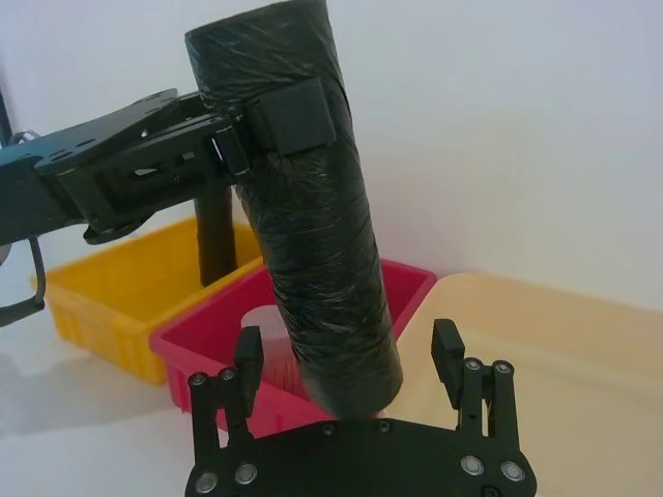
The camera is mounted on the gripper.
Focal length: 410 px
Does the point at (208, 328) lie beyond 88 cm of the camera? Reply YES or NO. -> NO
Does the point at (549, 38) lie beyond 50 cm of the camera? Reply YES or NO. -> NO
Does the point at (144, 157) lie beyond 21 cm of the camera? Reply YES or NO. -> NO
